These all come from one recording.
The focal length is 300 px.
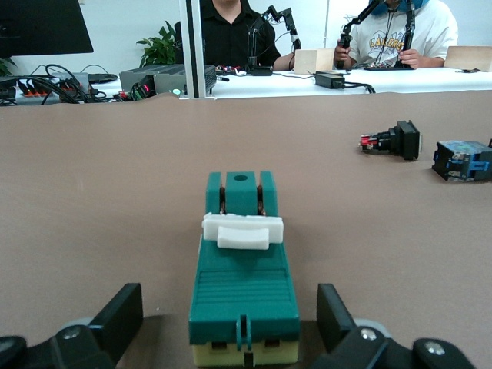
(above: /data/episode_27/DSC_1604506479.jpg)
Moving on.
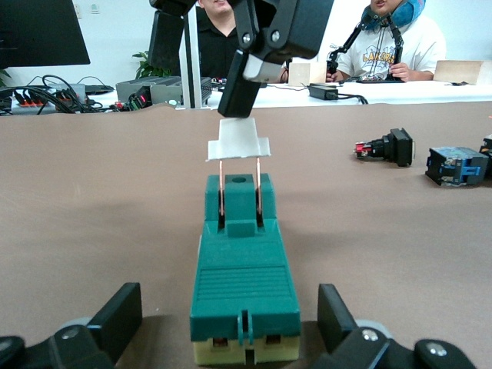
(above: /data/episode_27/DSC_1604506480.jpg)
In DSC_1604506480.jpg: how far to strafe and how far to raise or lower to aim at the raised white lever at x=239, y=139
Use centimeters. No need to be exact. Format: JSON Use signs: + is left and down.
{"left_cm": 0, "down_cm": -9}
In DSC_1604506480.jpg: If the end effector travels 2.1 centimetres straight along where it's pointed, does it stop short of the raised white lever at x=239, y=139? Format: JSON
{"answer": true}
